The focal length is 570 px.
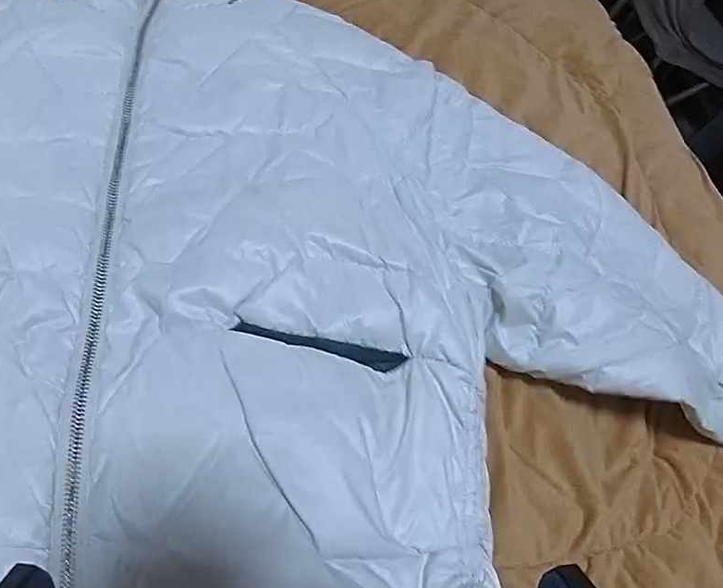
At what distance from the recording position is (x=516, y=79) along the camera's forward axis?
643 mm

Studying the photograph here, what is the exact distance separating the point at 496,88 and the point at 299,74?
0.800ft

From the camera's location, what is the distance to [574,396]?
449 mm

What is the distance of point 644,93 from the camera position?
0.745 m

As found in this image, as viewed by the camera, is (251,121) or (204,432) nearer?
(204,432)

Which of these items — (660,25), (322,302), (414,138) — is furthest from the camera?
(660,25)

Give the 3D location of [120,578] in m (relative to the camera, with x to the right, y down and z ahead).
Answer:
(-0.125, 0.145, 0.255)

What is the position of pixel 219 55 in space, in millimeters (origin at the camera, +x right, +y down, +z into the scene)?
(-120, -222, 483)

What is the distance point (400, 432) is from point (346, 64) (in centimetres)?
34.5

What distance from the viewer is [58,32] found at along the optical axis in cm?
45.0

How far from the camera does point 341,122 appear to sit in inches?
18.39

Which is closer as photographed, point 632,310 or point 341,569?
point 341,569

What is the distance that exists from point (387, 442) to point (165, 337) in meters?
0.148

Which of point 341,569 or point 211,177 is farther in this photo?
point 211,177

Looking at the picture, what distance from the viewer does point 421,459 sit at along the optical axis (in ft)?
1.125

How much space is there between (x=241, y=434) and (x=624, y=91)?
711 mm

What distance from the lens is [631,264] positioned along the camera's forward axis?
1.635ft

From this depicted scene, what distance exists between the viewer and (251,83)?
469mm

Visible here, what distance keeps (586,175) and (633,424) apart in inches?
9.38

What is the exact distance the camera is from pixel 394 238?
41.3 cm

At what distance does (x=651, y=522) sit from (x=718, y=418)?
0.117m

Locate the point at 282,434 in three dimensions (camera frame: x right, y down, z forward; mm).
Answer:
(-44, 78, 313)

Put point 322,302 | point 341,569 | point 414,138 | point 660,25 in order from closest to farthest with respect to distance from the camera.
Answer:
1. point 341,569
2. point 322,302
3. point 414,138
4. point 660,25
